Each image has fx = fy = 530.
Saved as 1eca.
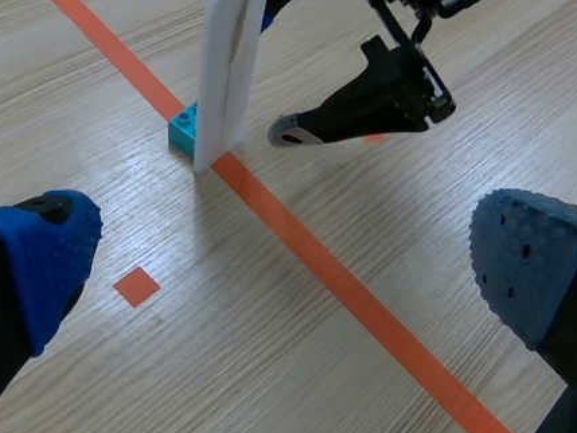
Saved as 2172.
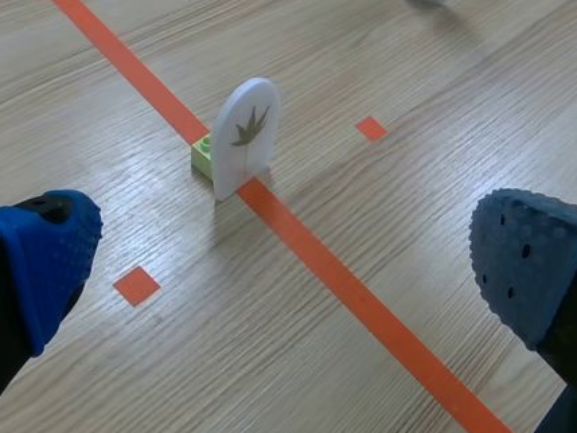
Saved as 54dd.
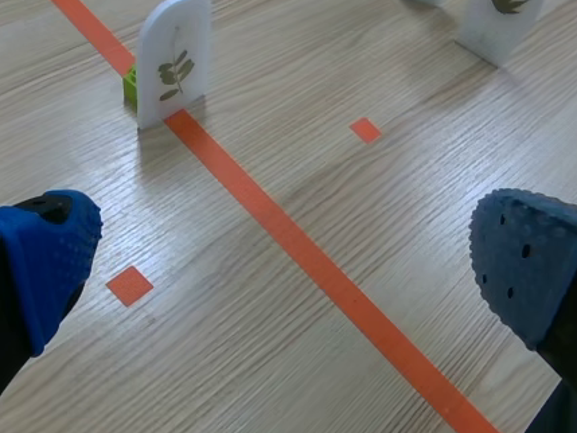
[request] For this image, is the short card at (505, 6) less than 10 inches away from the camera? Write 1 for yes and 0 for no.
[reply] 0
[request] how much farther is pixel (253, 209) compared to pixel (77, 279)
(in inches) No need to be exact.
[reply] 10 inches
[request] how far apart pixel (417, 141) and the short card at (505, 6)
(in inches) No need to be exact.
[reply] 6 inches
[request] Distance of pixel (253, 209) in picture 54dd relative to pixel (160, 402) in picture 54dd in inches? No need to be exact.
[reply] 5 inches
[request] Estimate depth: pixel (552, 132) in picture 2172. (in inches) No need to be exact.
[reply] 18 inches
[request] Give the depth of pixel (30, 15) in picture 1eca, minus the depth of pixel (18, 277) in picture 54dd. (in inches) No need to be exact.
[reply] 12 inches
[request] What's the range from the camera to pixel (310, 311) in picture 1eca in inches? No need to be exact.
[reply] 13 inches
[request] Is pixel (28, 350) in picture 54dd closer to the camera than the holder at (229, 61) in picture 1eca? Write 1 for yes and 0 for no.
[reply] 1
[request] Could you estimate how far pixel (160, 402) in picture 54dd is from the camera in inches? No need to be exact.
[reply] 11 inches
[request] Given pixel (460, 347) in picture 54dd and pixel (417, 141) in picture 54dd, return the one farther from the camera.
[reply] Pixel (417, 141) in picture 54dd
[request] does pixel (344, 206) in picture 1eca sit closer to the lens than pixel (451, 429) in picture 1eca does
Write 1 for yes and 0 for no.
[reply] 0
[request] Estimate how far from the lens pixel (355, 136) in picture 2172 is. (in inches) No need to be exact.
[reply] 16 inches
